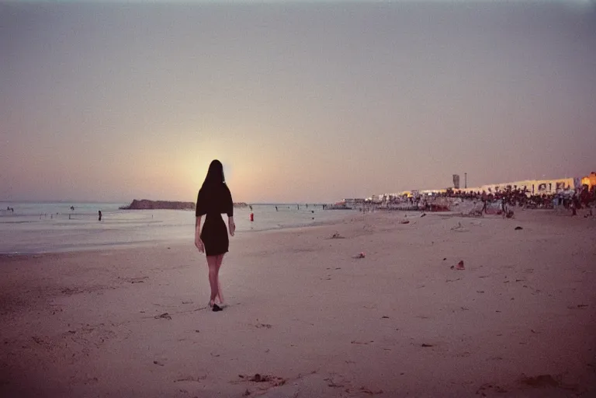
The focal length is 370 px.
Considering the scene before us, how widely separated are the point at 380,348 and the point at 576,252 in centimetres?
734

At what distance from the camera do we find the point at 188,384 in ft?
9.62

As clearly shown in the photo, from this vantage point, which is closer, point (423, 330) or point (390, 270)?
point (423, 330)

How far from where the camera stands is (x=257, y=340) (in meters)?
3.83

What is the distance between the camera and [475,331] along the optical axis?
388 centimetres

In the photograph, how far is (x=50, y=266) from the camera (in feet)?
31.1

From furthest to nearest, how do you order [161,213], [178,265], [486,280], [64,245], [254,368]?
1. [161,213]
2. [64,245]
3. [178,265]
4. [486,280]
5. [254,368]

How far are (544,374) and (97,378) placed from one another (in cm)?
362

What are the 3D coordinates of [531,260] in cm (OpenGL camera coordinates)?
(492, -128, -775)

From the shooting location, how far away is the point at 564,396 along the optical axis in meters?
2.56

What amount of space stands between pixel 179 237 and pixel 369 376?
17.7 meters

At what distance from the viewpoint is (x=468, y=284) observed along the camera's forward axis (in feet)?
19.8

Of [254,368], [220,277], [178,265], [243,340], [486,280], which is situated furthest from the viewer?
[178,265]

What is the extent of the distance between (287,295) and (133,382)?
307cm

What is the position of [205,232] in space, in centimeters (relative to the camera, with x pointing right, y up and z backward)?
(-133, -48, -529)

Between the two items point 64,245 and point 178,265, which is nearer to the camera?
point 178,265

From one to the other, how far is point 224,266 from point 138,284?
229 cm

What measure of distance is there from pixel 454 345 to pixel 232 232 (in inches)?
129

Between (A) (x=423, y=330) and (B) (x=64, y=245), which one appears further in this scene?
(B) (x=64, y=245)

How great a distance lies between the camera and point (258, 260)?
9.97m

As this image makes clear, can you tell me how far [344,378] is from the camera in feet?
9.63

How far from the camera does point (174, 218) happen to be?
4603 centimetres

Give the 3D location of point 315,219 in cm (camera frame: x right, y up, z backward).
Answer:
(203, -239, -4288)
